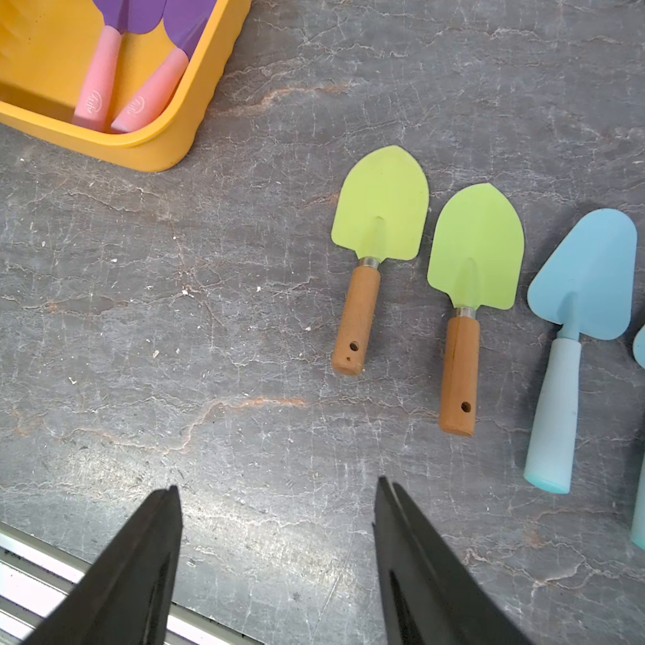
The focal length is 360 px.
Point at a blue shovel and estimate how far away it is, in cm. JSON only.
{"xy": [581, 289], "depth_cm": 28.0}
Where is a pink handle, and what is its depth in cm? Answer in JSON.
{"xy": [93, 101], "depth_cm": 31.6}
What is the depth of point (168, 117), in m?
0.26
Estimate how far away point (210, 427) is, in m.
0.29
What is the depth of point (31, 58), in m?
0.36
